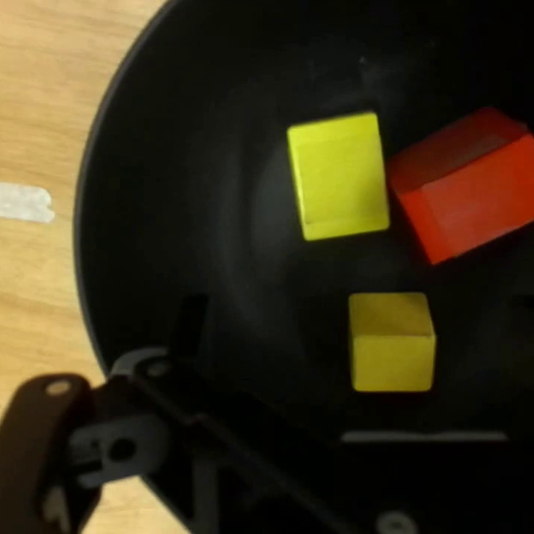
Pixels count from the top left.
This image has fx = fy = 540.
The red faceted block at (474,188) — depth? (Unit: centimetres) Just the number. 15.7
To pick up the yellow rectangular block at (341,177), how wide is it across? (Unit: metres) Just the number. 0.028
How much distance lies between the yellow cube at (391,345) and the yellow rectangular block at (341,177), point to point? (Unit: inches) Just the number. 2.3
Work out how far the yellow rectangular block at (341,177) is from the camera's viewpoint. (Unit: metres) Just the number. 0.170
